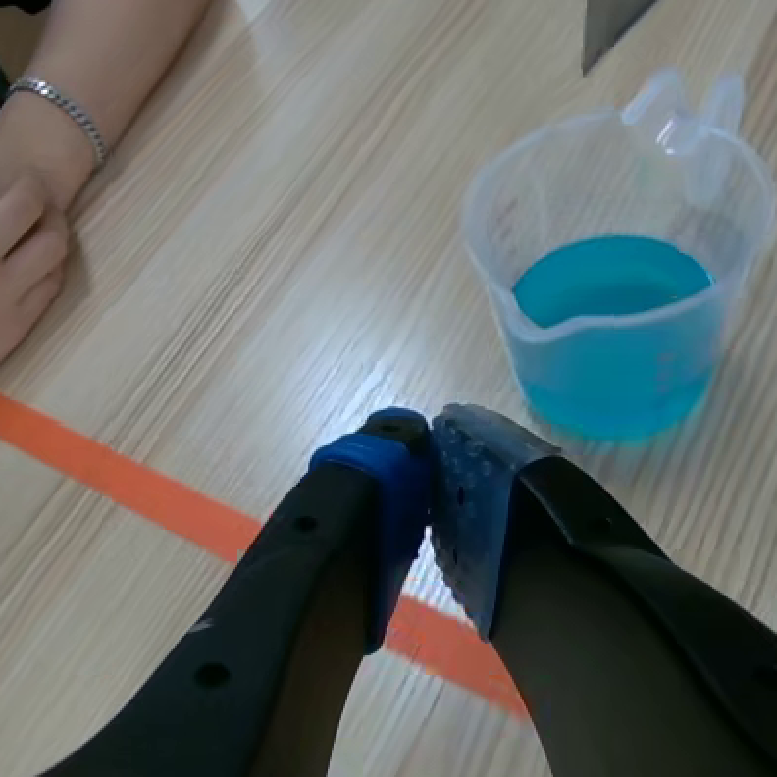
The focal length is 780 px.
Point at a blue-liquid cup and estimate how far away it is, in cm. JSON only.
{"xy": [619, 226], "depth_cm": 29.7}
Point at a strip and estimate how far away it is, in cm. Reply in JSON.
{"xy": [426, 636], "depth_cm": 26.7}
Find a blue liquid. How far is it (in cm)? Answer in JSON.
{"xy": [619, 383], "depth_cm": 25.0}
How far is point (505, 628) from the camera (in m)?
0.107
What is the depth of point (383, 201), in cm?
39.5
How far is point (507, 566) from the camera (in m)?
0.104
